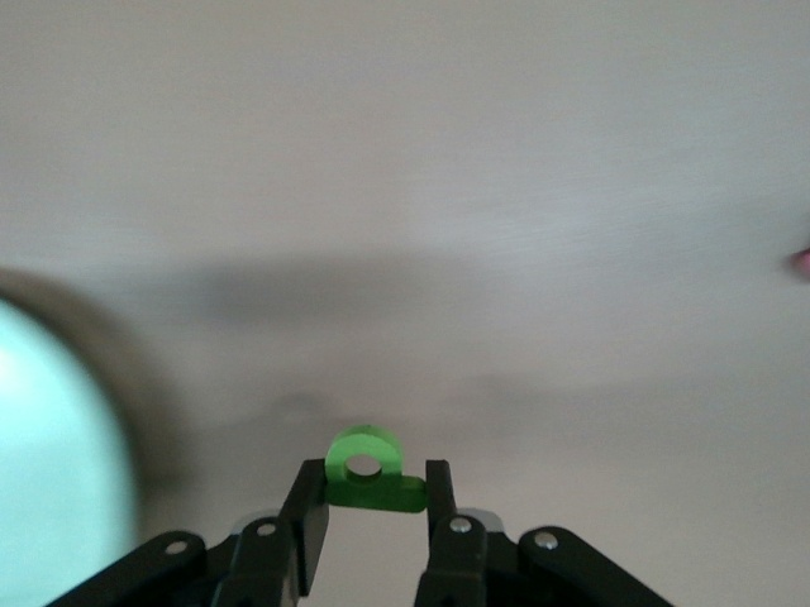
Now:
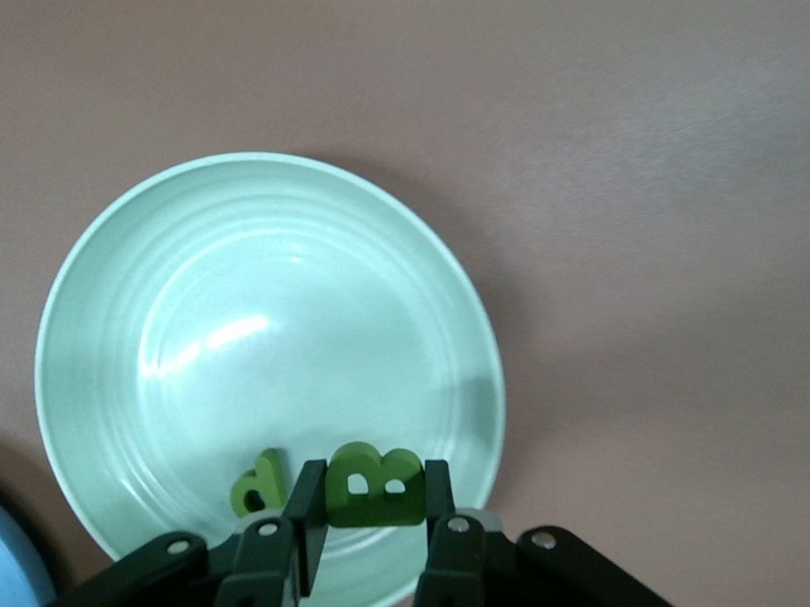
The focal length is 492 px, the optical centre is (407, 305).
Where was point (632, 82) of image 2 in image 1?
[308, 291]
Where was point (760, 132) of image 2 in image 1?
[402, 361]
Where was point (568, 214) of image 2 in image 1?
[234, 387]
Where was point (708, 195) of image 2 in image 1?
[352, 401]
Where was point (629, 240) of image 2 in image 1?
[281, 422]
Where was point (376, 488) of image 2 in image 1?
moved
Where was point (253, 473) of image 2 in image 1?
out of view
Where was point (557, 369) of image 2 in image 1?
[201, 515]
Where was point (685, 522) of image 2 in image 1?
out of view
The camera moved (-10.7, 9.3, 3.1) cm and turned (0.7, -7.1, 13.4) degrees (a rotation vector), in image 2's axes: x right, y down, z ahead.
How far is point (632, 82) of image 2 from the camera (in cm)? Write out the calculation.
In image 1: (308, 291)
Lens distortion: small
Without the rotation = (308, 291) rotated by (-0.7, 7.1, -13.4) degrees = (370, 313)
Parallax in x = 370 - 632 = -262 px
Pixels from centre = 370 - 407 = -37 px
Depth = (focal length * move right - pixels from centre * move ahead) / parallax = (492 * (-10.7) - (-37) * 3.1) / (-262) = (-5264.4 - (-114.7)) / (-262) = -5149.7 / (-262) = 19.7 cm
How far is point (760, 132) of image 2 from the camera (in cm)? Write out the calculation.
In image 1: (402, 361)
Lens distortion: small
Without the rotation = (402, 361) rotated by (-0.7, 7.1, -13.4) degrees = (477, 360)
Parallax in x = 477 - 760 = -283 px
Pixels from centre = 477 - 407 = 70 px
Depth = (focal length * move right - pixels from centre * move ahead) / parallax = (492 * (-10.7) - 70 * 3.1) / (-283) = (-5264.4 - 217) / (-283) = -5481.4 / (-283) = 19.4 cm
